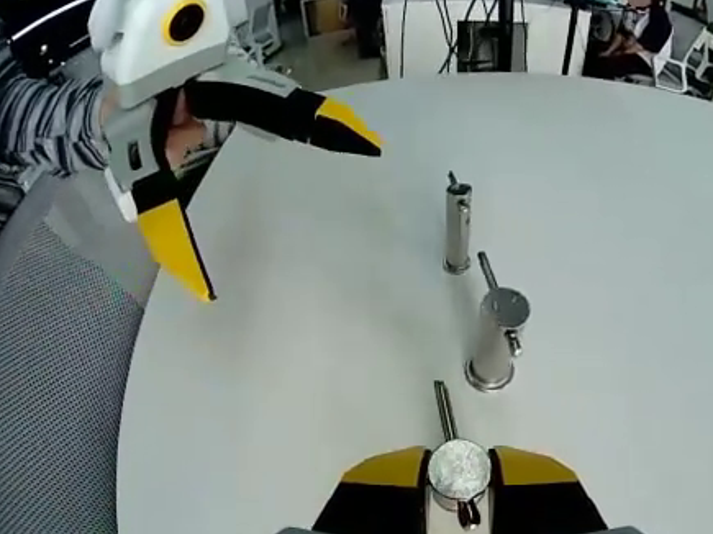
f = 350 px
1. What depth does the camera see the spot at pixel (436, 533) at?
12.3 cm
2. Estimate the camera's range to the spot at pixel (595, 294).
18.2 cm
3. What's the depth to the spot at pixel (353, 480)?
8.3 cm
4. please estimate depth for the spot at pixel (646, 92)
39.1 cm
